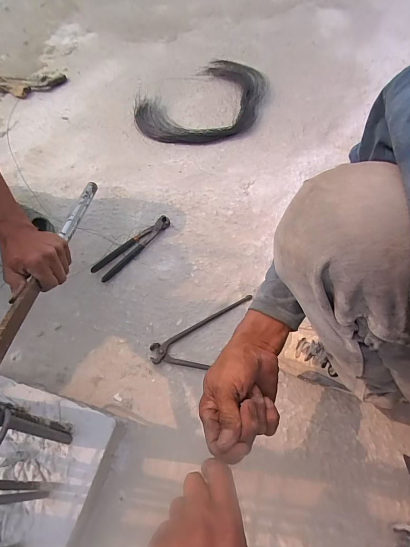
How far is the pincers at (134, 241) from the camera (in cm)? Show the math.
Edges: (93, 273), (165, 215)
Physical span: about 22.2 cm
Span in the image = sqrt((165 - 93)^2 + (273 - 215)^2) = 92 px
Focal length: about 320 px
Distance from the camera = focal length * physical span / span in the image = 320 * 22.2 / 92 = 77.2 cm
